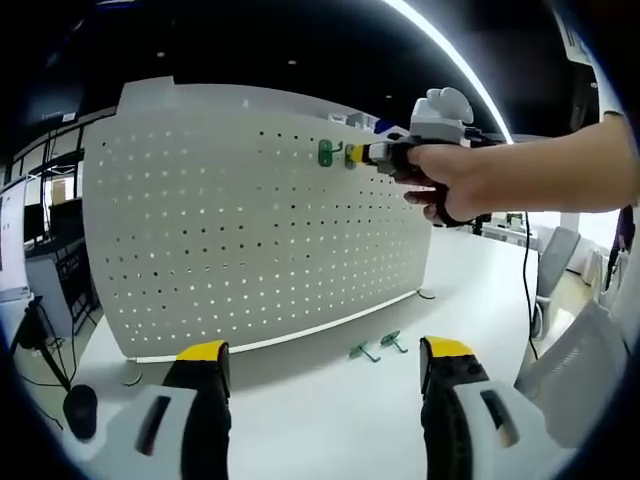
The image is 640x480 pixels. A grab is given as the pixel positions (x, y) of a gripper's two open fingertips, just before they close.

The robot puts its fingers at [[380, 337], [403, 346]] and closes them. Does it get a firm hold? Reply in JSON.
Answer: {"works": true}

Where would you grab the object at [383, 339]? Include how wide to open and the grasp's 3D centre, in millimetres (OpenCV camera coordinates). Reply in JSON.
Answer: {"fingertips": [[387, 330], [392, 350]], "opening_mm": 60, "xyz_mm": [123, 176, 347]}

